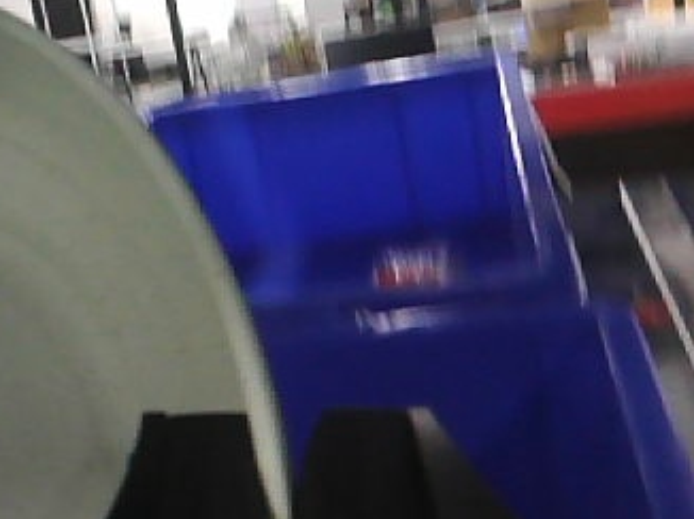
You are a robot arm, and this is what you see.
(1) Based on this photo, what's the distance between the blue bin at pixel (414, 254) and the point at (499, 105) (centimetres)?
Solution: 22.3 centimetres
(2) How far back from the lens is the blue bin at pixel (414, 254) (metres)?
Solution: 0.928 metres
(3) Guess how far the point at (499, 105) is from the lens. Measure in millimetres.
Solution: 1062 millimetres
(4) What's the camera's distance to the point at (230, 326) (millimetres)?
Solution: 130 millimetres
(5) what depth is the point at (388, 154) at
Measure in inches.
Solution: 38.6 inches
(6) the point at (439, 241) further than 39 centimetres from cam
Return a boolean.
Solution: true
